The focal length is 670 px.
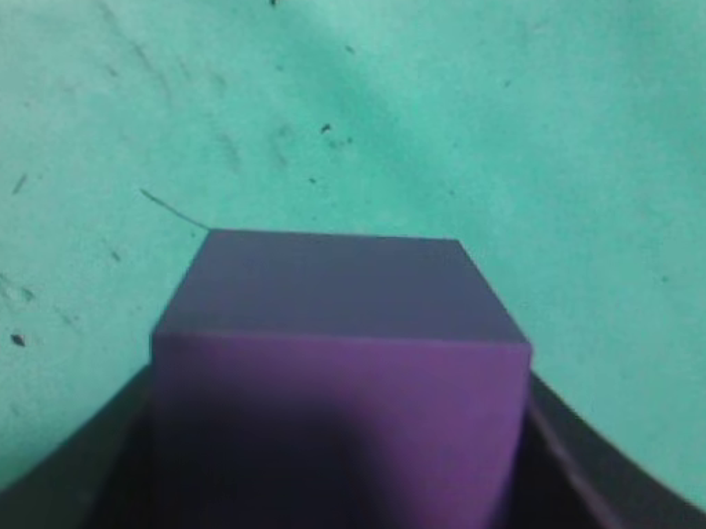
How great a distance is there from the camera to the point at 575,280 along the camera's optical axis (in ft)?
0.533

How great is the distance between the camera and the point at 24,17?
0.461 ft

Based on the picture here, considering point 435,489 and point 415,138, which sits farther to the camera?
point 415,138

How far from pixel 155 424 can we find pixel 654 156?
0.123 metres

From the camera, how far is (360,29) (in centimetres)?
14.4

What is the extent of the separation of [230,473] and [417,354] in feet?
0.098

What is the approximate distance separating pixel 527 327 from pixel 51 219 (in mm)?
115

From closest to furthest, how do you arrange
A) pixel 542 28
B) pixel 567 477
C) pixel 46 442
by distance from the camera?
1. pixel 567 477
2. pixel 542 28
3. pixel 46 442

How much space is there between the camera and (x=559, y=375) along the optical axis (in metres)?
0.170

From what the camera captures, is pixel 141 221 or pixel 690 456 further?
pixel 690 456

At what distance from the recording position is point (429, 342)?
94 millimetres

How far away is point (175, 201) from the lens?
0.154 meters

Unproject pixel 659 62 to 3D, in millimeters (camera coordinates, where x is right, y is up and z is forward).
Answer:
(67, 44, 149)

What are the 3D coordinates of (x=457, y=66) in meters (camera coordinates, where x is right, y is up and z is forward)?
(0.023, 0.044, 0.147)

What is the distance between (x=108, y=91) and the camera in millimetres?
146

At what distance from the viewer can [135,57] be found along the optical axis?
14.4 cm

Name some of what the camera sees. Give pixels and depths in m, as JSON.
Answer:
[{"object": "cube block", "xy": [339, 386], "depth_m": 0.093}]

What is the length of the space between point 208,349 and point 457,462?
3.8 centimetres
